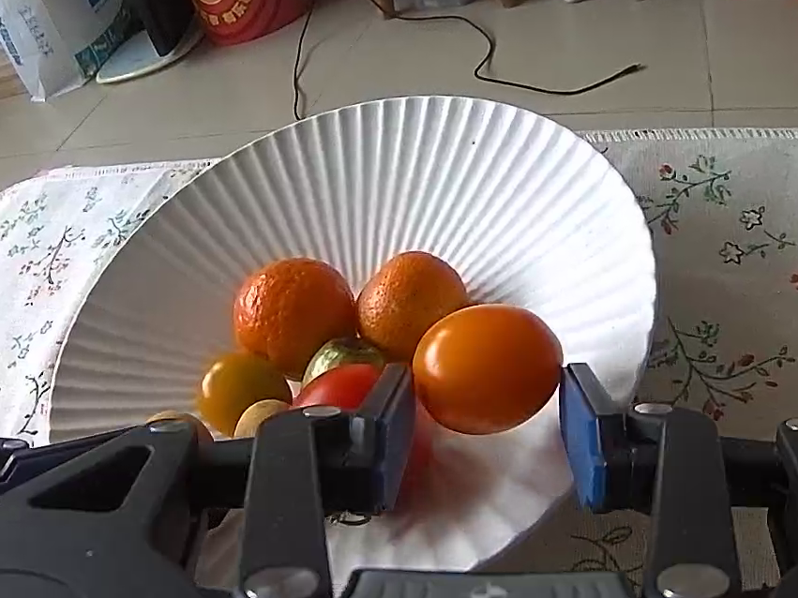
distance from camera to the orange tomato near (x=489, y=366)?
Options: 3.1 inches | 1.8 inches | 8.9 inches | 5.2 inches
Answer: 5.2 inches
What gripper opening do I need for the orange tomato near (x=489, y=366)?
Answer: 1.2 inches
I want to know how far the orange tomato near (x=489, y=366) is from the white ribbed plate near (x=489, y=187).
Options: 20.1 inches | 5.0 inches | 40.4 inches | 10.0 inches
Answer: 5.0 inches
